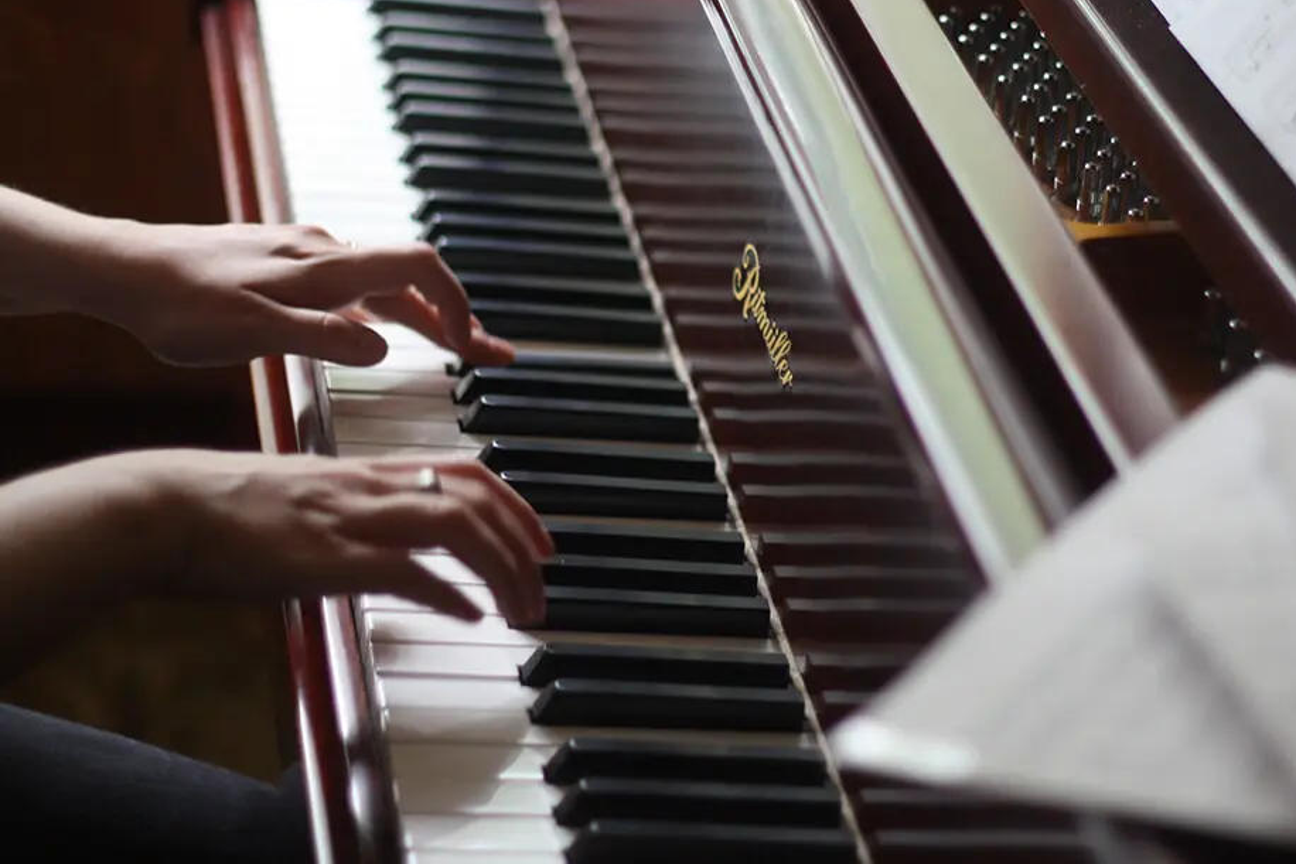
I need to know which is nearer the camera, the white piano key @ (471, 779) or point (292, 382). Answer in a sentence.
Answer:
The nearer one is the white piano key @ (471, 779).
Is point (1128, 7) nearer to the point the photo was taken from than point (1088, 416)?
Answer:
No
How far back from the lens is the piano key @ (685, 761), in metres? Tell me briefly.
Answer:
0.850 meters or so.
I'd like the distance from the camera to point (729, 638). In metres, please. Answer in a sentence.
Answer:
The depth is 0.922 meters.
